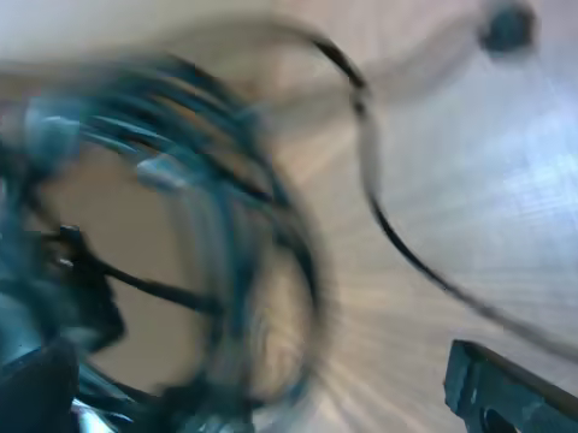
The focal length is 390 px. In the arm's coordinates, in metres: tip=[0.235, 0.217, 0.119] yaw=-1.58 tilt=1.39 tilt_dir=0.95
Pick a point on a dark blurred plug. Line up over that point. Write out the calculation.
Dark blurred plug: at (507, 28)
Spot straight below the gripper: right of the image
Error right in the image ≈ -0.045 m
Error up in the image ≈ 0.143 m
Image right, in the arm's axes = (cos(yaw), sin(yaw)) = (cos(-1.58), sin(-1.58)) = (-0.009, -1.000)
Image up, in the arm's axes = (-sin(yaw), cos(yaw)) = (1.000, -0.009)
Move = error right * image right + error up * image up = -0.045 * (-0.009, -1.000) + 0.143 * (1.000, -0.009) = (0.143, 0.044) m
New position = tip + move = (0.235, 0.217) + (0.143, 0.044) = (0.378, 0.261) m
Length of the move = sqrt(0.143^2 + 0.044^2) = 0.150 m
Lined up to begin with (within 0.02 m)? 0.150 >= 0.02, so no
